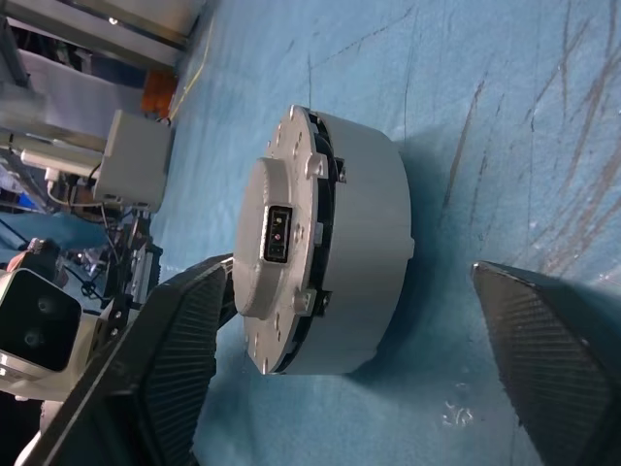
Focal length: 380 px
farther from lens, the spot at column 49, row 295 or the spot at column 338, row 386 - the spot at column 49, row 295
Euclidean the spot at column 49, row 295–the spot at column 452, row 440 - 7.5 in
depth reading for the spot at column 78, row 359 - 7.6 in
